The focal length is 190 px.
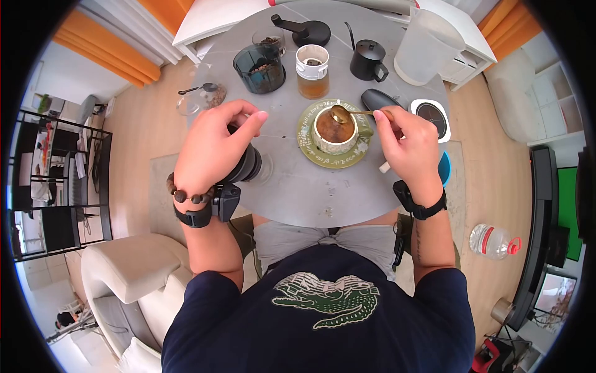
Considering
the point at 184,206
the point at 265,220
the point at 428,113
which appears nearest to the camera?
the point at 184,206

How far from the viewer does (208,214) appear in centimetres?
24.9

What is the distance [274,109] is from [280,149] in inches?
4.18

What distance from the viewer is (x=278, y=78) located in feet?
1.342

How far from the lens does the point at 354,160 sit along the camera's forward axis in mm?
395

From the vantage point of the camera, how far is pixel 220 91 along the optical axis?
441 millimetres

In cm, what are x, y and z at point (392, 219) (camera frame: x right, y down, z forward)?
(30.8, 7.8, 58.2)

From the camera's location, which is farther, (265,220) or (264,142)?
(265,220)

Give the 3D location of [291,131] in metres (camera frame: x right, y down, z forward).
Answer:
(-0.021, -0.150, 0.431)

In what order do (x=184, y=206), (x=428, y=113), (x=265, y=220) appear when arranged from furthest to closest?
(x=265, y=220)
(x=428, y=113)
(x=184, y=206)

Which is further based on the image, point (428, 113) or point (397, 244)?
point (397, 244)

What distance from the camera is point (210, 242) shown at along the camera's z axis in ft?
0.902

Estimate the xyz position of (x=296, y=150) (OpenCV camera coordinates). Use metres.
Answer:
(-0.009, -0.105, 0.435)

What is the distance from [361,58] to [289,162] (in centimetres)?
31.6

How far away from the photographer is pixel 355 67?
1.284 feet

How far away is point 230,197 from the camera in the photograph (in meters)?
0.247

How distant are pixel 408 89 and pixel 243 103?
17.26 inches

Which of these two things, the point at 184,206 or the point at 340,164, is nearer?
the point at 184,206

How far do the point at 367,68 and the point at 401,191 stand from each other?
1.042 ft

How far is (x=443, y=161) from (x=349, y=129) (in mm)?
783

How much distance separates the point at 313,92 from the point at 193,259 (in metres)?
0.439

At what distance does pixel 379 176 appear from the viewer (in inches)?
16.48

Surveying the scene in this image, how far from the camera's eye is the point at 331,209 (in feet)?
1.403
